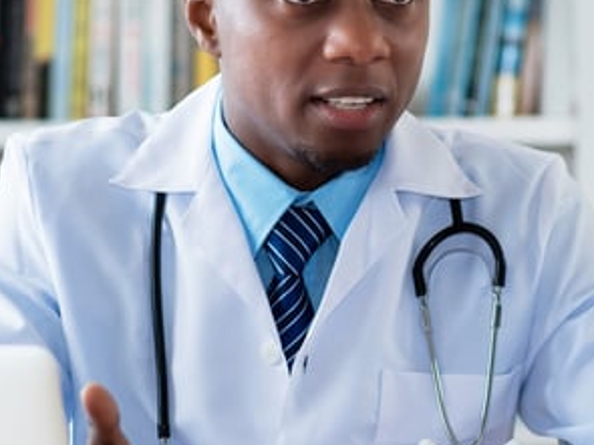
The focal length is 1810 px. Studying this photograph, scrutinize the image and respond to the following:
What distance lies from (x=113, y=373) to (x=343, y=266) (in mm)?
242

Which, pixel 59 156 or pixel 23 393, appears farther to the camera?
pixel 59 156

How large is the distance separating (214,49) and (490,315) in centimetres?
42

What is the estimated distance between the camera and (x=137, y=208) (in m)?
1.80

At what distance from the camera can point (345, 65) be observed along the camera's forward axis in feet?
5.55

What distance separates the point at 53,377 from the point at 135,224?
628mm

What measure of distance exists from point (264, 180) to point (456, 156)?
0.69 ft

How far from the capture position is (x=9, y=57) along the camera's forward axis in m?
2.79

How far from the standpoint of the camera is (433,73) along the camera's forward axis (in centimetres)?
271

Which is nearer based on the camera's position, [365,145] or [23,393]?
[23,393]

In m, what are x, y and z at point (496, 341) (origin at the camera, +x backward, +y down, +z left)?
(-1.71, 0.11, -0.19)

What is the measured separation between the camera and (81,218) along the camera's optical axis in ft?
5.86

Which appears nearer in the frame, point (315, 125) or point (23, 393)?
point (23, 393)

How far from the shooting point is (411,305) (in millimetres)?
1728

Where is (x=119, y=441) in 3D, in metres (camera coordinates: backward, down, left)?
(-1.37, 0.16, 0.13)

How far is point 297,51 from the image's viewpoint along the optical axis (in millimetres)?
1717

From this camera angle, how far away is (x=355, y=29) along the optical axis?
169cm

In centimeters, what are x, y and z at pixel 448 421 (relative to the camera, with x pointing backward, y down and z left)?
(-167, 18, -14)

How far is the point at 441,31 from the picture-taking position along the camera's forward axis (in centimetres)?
270

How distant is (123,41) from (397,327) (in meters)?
1.15

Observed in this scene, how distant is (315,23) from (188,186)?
0.20 m
